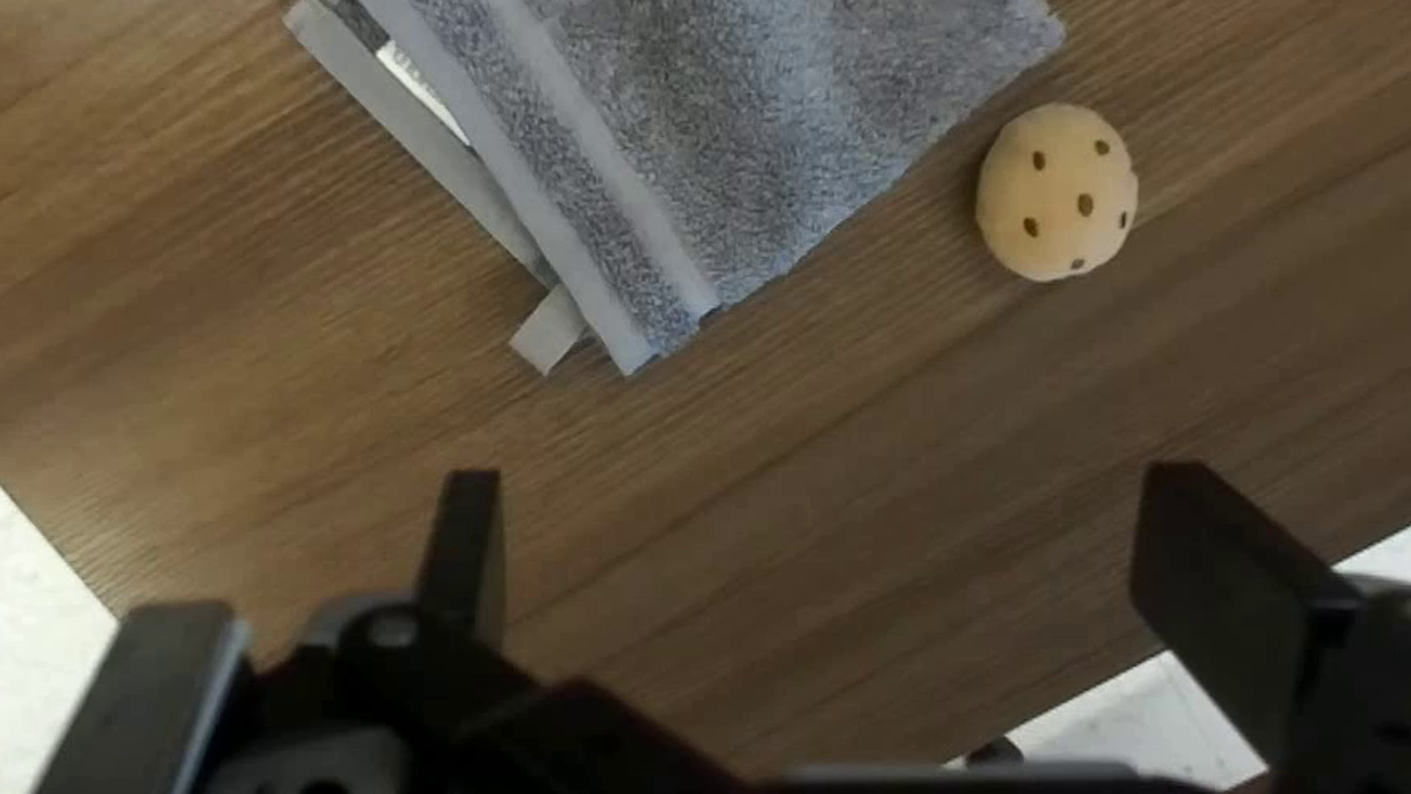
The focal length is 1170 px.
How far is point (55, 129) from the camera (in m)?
0.366
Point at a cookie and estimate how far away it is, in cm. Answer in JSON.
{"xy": [1057, 193], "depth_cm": 35.6}
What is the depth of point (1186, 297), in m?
0.401
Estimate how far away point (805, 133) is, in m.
0.365
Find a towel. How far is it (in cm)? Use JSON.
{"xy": [708, 31], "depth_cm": 35.2}
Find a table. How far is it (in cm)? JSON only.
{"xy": [85, 254], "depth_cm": 38.0}
